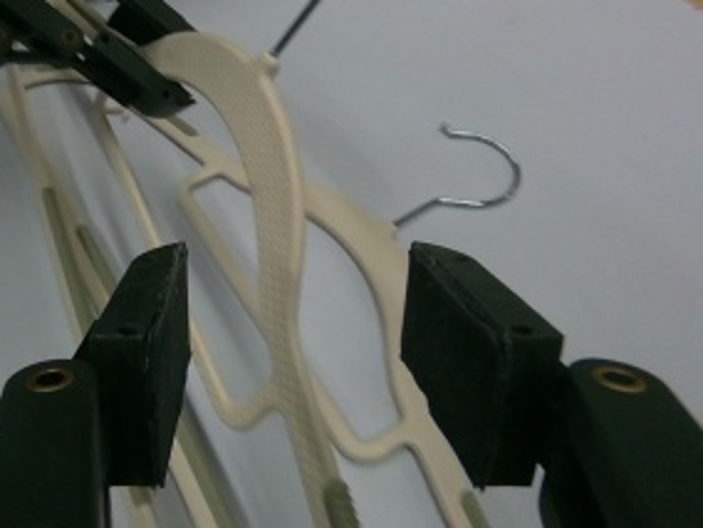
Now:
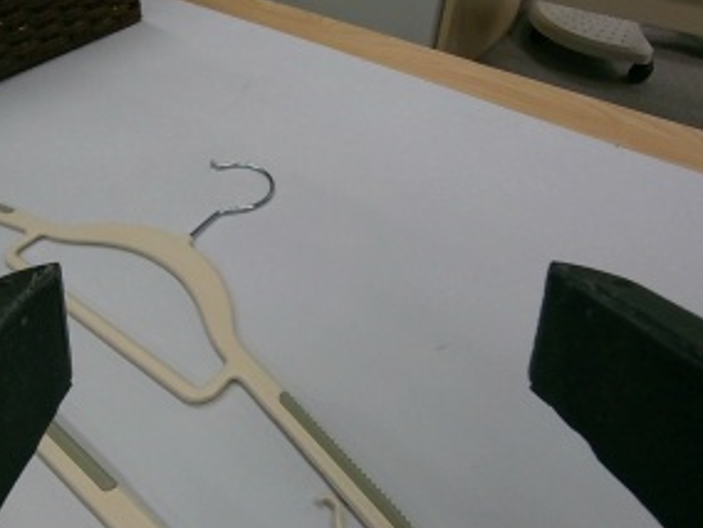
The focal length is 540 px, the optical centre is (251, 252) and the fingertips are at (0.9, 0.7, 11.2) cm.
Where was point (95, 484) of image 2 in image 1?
out of view
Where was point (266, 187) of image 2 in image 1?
[507, 179]
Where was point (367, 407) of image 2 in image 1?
out of view
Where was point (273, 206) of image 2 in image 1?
[509, 207]
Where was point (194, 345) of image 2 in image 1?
[368, 380]
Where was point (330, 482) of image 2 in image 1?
out of view
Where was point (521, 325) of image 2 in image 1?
out of view
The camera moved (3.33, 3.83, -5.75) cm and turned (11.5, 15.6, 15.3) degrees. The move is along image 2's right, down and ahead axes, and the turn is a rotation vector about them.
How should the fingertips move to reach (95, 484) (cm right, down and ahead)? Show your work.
Match in image 1: out of view, so can't triangulate
Estimated depth: about 21.0 cm
Right of the camera = (x - centre x) * depth / focal length = (95 - 251) * 21.0 / 540 = -6.1 cm
Down from the camera = (y - centre y) * depth / focal length = (484 - 252) * 21.0 / 540 = 9.0 cm
From the fingertips = (right, down, depth) - fingertips = (-6.1, 9.0, 21.0) - (0.9, 0.7, 11.2) = (-7.0, 8.3, 9.8) cm
Between the fingers? no
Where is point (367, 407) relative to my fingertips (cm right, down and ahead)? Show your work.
Match in image 1: out of view, so can't triangulate
Estimated depth: about 23.0 cm
Right of the camera = (x - centre x) * depth / focal length = (367 - 251) * 23.0 / 540 = 4.9 cm
Down from the camera = (y - centre y) * depth / focal length = (407 - 252) * 23.0 / 540 = 6.6 cm
From the fingertips = (right, down, depth) - fingertips = (4.9, 6.6, 23.0) - (0.9, 0.7, 11.2) = (4.0, 5.9, 11.8) cm
Between the fingers? no
